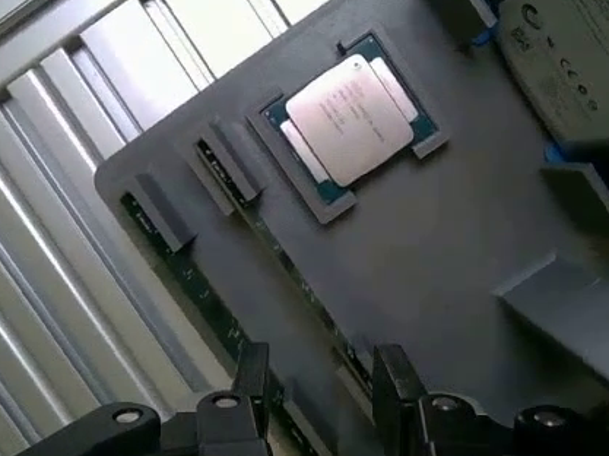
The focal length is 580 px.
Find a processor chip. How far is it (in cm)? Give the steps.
Pixel: (352, 123)
Edge pixels: (321, 75), (384, 161)
Size in pixels = sqrt((384 - 321)**2 + (161 - 75)**2) = 107 px
Physical size ~ 4.2 cm
Depth = focal length * physical size / size in pixels = 580 * 4.2 / 107 = 22.8 cm
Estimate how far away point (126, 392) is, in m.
0.266
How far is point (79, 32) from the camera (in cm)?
25.3
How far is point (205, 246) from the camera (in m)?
0.250
